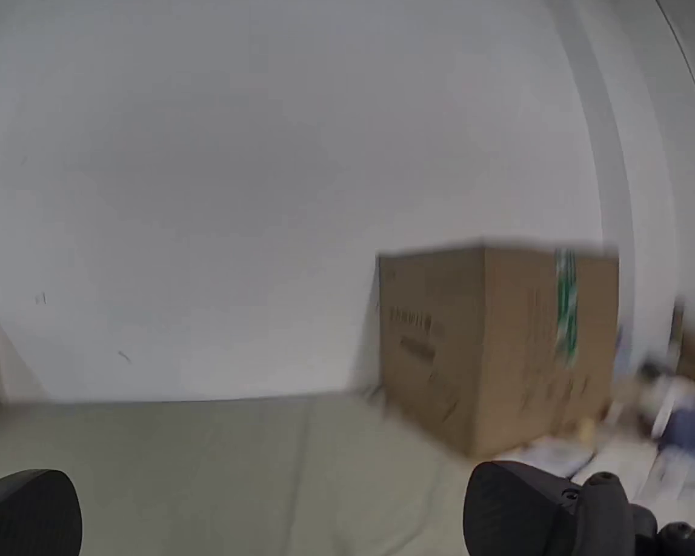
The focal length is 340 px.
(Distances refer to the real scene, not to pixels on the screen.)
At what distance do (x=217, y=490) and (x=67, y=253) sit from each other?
988 millimetres

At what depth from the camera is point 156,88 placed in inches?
40.57

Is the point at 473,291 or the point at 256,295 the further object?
the point at 256,295

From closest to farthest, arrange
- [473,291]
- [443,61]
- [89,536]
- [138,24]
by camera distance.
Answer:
[89,536], [473,291], [138,24], [443,61]

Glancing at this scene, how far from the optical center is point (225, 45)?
3.614ft

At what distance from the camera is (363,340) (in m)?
1.27

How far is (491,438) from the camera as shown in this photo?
0.71 m

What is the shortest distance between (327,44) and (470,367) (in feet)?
4.17

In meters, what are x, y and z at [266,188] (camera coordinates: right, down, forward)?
(-0.273, -0.314, 1.157)

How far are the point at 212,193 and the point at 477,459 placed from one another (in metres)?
1.12

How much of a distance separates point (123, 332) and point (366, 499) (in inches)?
38.06

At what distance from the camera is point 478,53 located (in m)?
1.40

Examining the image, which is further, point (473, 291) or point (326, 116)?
point (326, 116)

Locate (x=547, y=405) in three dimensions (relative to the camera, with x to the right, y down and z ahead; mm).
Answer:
(518, 297, 753)

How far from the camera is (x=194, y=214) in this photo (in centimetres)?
108.6

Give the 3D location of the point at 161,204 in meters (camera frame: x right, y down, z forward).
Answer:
(-0.626, -0.268, 1.051)

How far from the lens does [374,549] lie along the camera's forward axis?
1.404ft

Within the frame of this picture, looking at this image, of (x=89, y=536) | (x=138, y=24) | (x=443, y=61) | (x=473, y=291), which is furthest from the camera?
(x=443, y=61)

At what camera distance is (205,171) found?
1.09 meters

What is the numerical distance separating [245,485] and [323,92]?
4.241ft

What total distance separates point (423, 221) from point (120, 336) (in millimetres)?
1204

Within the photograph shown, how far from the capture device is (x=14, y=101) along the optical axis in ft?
2.75

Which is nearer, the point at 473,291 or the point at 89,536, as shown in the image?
the point at 89,536
